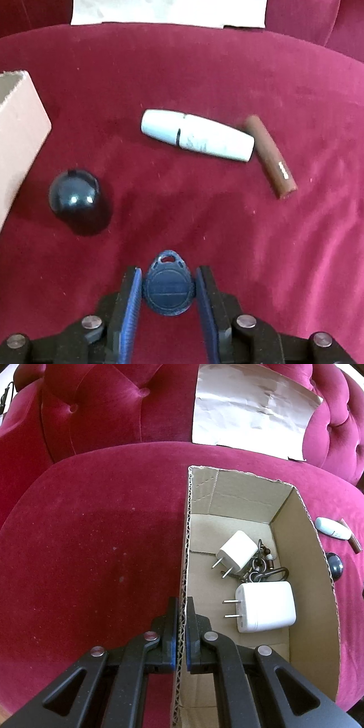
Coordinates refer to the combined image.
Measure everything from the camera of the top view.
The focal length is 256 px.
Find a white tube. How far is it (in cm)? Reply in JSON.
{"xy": [199, 135], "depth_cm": 18.6}
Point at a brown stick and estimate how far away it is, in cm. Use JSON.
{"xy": [271, 156], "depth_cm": 18.5}
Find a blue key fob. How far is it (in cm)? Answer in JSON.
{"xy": [168, 290], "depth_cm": 12.1}
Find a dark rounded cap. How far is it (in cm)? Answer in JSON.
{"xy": [80, 202], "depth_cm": 15.0}
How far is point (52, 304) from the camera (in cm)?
15.7
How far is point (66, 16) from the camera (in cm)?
33.2
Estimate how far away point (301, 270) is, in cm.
16.5
